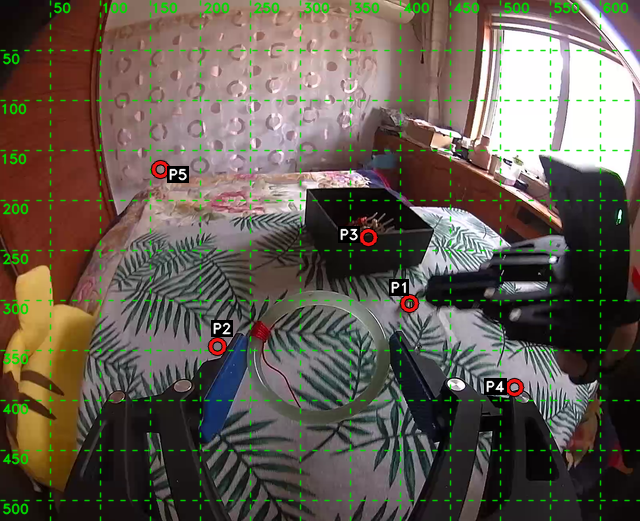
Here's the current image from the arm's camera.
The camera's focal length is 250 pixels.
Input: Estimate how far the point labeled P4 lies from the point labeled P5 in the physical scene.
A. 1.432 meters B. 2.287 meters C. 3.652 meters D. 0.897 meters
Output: B
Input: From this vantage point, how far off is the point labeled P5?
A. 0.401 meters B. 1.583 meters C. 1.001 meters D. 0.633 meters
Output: B
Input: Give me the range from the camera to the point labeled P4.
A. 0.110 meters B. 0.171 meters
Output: B
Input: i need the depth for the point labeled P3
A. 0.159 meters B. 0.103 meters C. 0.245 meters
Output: C
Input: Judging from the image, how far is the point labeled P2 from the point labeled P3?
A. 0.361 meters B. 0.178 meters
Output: B
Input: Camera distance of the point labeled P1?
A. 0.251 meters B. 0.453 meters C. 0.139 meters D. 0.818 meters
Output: A
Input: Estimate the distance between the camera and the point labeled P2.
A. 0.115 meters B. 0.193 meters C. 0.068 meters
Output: B
